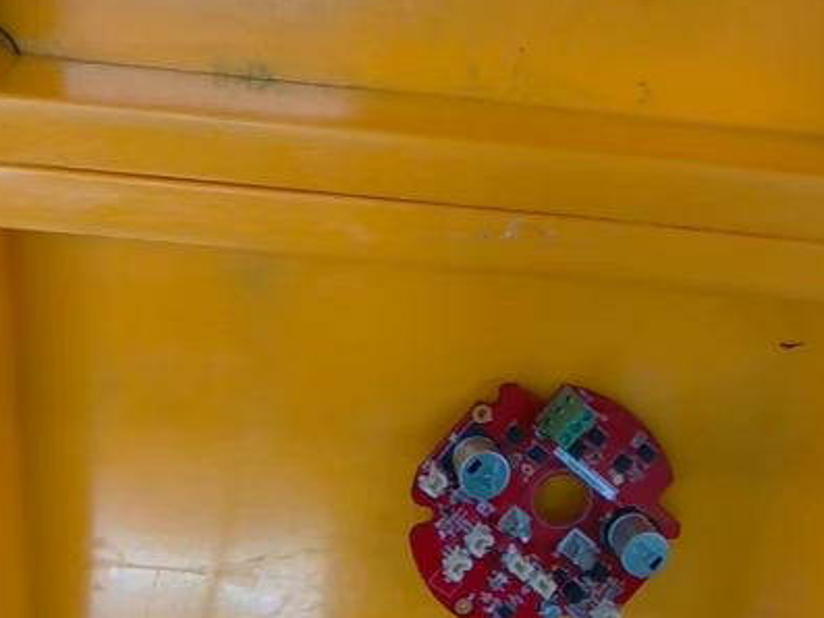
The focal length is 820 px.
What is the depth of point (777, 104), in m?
0.25
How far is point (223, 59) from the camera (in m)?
0.24
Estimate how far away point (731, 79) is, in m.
0.24
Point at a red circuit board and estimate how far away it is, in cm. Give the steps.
Location: (501, 565)
Edges: (457, 615), (628, 414)
Size in pixels = √((628 − 457)² + (615 − 414)²) = 264 px
Real size ≈ 9.1 cm
Depth = focal length × real size / size in pixels = 820 × 9.1 / 264 = 28.3 cm
